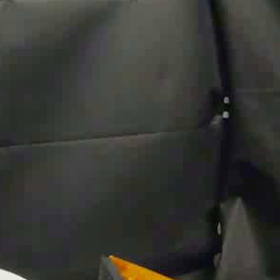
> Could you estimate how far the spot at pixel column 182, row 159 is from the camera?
~84.2 centimeters
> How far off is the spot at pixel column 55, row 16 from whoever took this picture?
~66.1 centimeters
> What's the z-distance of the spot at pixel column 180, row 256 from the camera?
~89.6 centimeters
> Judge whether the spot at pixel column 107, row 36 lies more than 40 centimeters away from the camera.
Yes
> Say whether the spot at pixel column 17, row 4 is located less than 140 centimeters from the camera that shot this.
Yes
